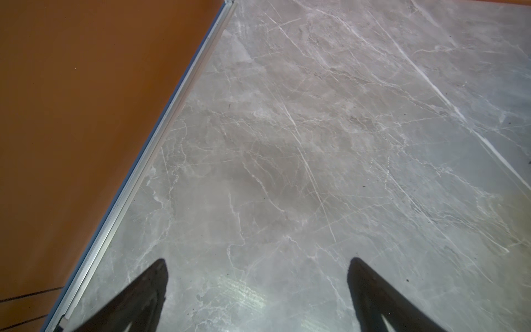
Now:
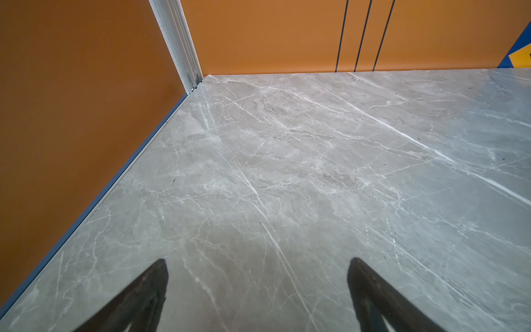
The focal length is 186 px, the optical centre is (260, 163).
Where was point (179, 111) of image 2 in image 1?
[225, 31]
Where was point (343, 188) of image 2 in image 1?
[363, 129]
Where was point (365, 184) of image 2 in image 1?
[382, 129]
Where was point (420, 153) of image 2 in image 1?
[440, 108]
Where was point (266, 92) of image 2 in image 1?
[313, 16]
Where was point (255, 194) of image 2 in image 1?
[294, 125]
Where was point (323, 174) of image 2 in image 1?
[351, 116]
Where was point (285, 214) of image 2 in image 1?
[314, 143]
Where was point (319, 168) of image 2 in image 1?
[348, 110]
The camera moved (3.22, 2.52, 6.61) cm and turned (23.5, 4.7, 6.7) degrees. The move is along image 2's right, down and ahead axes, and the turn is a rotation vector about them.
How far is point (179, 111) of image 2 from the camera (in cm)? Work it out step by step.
Match in image 1: (225, 31)
Lens distortion: small, but non-square pixels can throw off triangulation
Depth: about 34.4 cm
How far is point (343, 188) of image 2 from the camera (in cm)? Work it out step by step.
Match in image 1: (363, 129)
Lens distortion: small
Corrected for the turn = (363, 129) rotated by (-23.5, -4.7, -6.7) degrees = (344, 195)
Shift in y = 195 - 188 = 7 px, too small to triangulate
Depth: about 19.8 cm
